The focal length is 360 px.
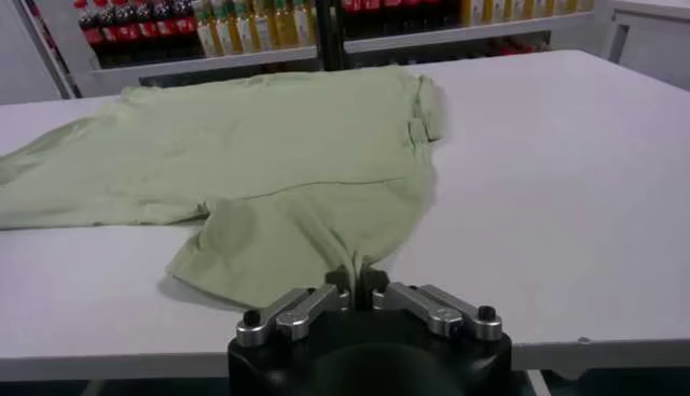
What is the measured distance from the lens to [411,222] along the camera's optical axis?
11.36 inches

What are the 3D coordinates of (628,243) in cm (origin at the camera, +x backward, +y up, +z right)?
(-24.4, -2.9, 19.2)

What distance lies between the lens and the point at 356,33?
135.2 centimetres

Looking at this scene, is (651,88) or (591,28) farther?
(591,28)

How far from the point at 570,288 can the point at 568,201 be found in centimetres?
9.6

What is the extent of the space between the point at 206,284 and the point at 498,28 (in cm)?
141.0

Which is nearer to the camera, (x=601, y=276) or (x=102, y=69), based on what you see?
(x=601, y=276)

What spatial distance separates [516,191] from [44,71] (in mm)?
2668

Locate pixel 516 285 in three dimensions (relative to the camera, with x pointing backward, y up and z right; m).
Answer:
(-0.227, -0.053, 0.107)

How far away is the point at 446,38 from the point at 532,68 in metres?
0.851

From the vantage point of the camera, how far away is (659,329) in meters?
0.193

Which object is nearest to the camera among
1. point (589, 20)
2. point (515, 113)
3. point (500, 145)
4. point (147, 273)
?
point (147, 273)

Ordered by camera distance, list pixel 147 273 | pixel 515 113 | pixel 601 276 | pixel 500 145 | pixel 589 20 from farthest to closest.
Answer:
pixel 589 20, pixel 515 113, pixel 500 145, pixel 147 273, pixel 601 276

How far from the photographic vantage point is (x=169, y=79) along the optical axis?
1.649 m

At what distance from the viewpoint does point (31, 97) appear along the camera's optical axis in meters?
2.125

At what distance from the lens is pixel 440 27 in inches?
52.56

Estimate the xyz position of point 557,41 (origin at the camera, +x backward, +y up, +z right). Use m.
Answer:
(-1.553, 0.706, 0.916)

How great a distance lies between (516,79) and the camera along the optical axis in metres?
0.546

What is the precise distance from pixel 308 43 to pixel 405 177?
119.2 centimetres

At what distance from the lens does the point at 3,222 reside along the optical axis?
347 mm

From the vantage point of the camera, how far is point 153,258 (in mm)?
283

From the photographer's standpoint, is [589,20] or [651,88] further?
[589,20]

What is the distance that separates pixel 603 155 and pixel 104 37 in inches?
66.62
